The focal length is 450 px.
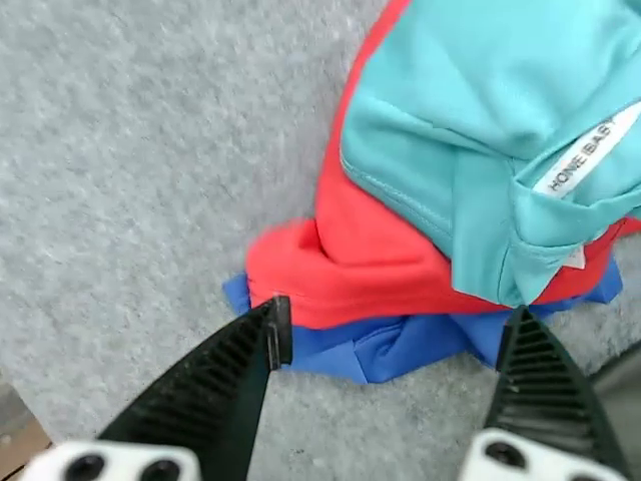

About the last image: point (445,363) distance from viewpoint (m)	0.282
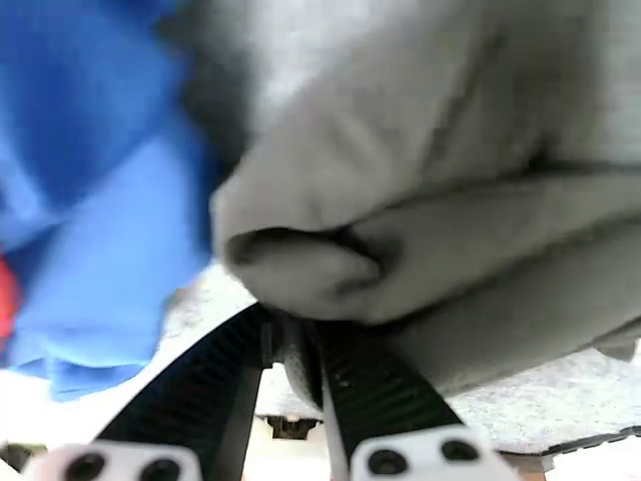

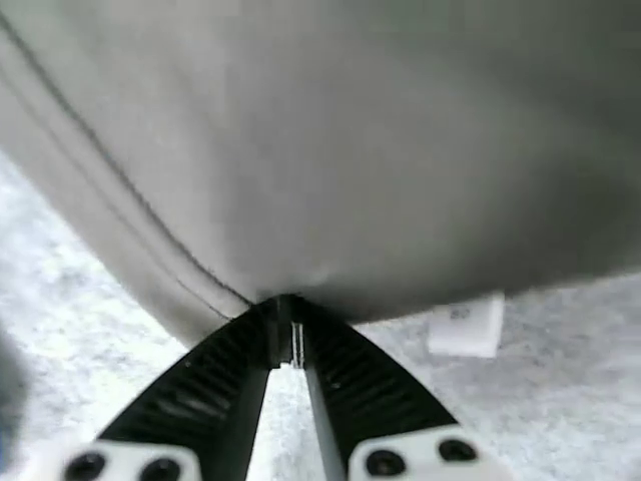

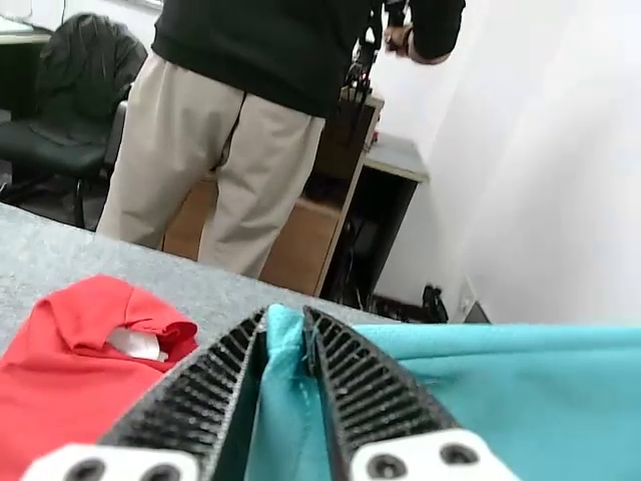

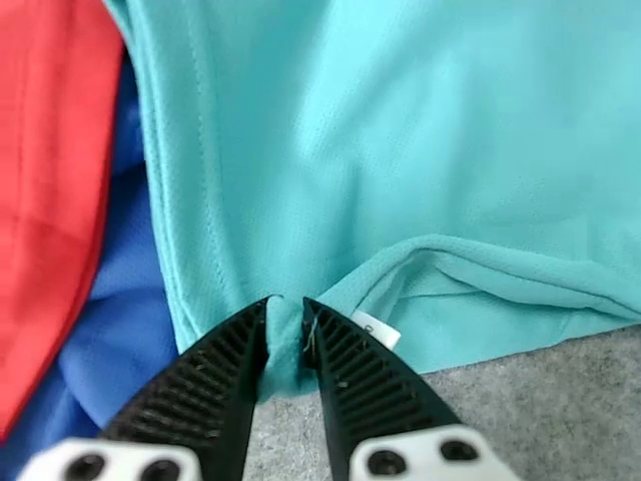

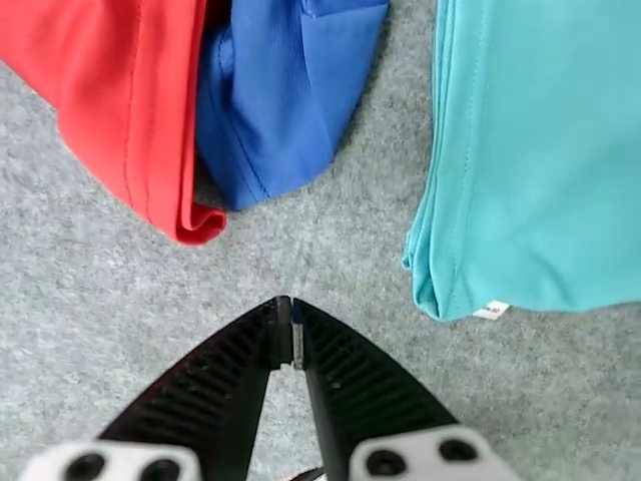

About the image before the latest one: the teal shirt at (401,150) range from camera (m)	0.155
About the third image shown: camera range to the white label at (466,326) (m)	0.146
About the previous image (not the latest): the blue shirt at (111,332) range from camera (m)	0.165
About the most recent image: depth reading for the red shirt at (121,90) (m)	0.142
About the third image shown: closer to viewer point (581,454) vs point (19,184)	point (19,184)
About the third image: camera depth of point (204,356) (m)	0.132
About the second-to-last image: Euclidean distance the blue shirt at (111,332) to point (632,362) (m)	0.191
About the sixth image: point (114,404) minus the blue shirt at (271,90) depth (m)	0.081
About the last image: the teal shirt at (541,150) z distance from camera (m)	0.192
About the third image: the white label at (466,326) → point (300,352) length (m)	0.054
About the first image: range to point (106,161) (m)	0.279
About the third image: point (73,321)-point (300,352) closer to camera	point (73,321)
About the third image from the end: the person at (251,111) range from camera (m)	0.779
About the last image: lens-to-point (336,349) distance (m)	0.108
